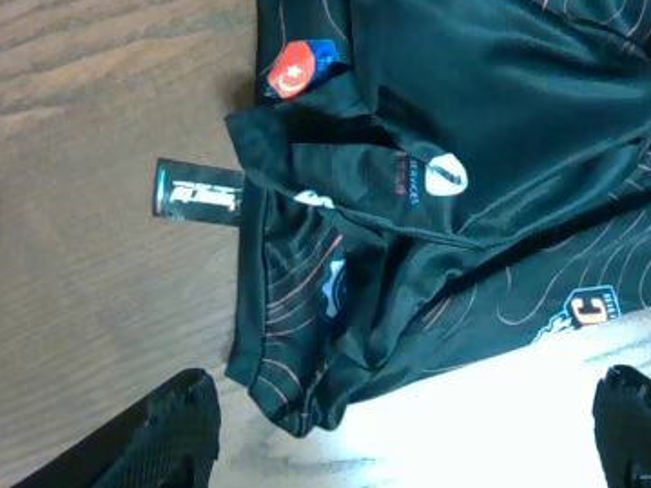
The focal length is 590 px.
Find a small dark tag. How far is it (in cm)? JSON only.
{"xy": [196, 189], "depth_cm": 31.3}
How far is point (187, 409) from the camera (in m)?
0.083
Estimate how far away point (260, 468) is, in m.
0.332
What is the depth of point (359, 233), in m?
0.307
